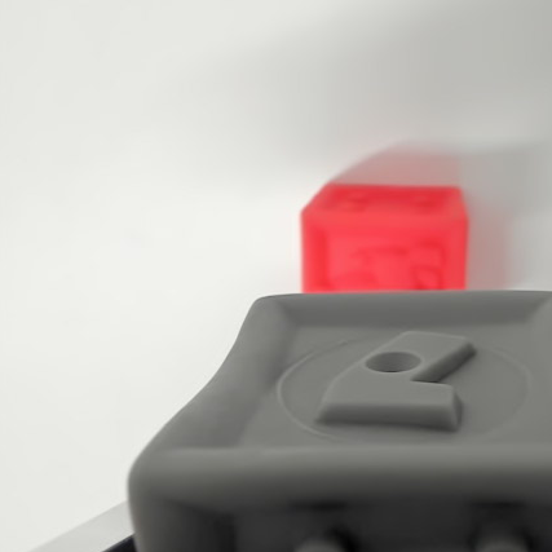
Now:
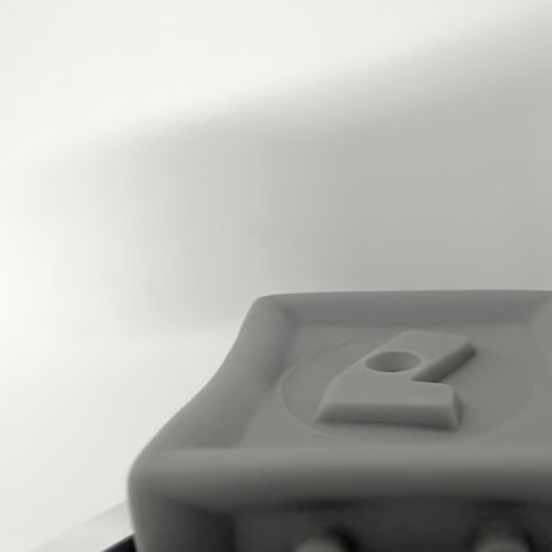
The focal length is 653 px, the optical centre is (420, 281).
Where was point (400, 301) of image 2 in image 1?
moved
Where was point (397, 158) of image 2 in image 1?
out of view
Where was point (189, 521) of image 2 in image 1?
on the gripper
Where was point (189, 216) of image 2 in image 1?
out of view
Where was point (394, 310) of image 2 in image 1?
moved
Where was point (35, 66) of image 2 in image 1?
out of view
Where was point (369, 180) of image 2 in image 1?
out of view
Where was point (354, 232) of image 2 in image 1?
out of view
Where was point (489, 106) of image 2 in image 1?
out of view
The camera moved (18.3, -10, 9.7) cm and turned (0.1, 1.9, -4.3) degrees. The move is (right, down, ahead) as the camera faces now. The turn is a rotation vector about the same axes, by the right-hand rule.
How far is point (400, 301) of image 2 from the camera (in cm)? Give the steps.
Match in image 1: it moved, so can't triangulate
Estimated depth: about 10.6 cm
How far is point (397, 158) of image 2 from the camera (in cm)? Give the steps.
Match in image 1: out of view, so can't triangulate
Estimated depth: about 13.5 cm
